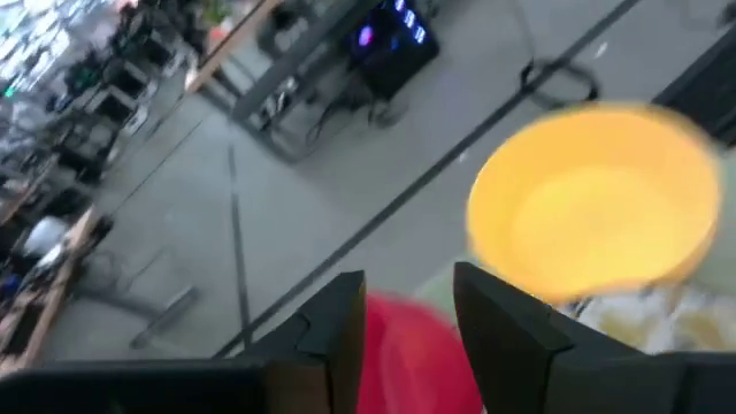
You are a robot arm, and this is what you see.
The camera's distance to the red bowl near (415, 352) comes out to 0.21 m.
The camera's distance to the spot at pixel (214, 41) comes out to 2.19 m.
The camera's distance to the spot at pixel (418, 110) comes out to 2.13 m.
The camera's distance to the spot at pixel (51, 306) comes out to 1.68 m.
The camera's distance to the spot at pixel (469, 38) comes out to 2.19 m.
The camera's distance to the spot at pixel (335, 119) comes out to 2.65 m.
Looking at the spot at pixel (360, 169) and the spot at pixel (478, 147), the camera sits closer to the spot at pixel (478, 147).
